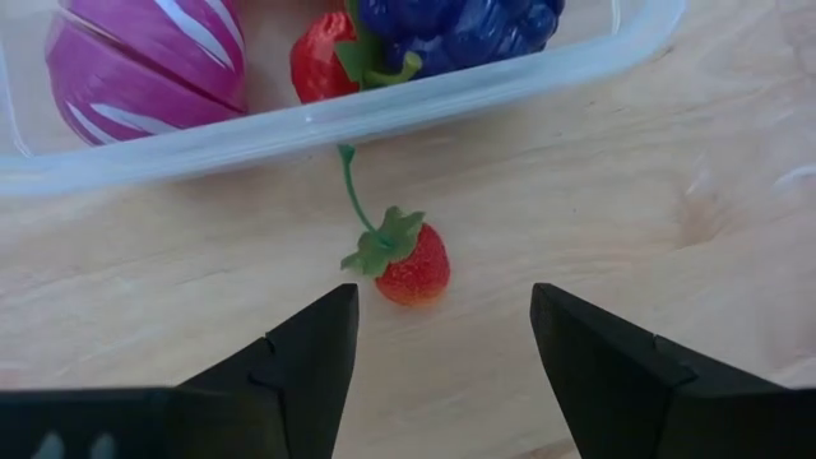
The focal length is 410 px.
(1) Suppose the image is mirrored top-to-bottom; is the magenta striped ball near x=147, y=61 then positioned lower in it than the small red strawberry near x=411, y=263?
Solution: yes
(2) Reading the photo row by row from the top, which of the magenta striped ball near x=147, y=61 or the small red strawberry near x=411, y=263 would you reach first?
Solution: the magenta striped ball
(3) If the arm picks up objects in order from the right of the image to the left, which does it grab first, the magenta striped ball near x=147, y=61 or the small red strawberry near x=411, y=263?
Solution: the small red strawberry
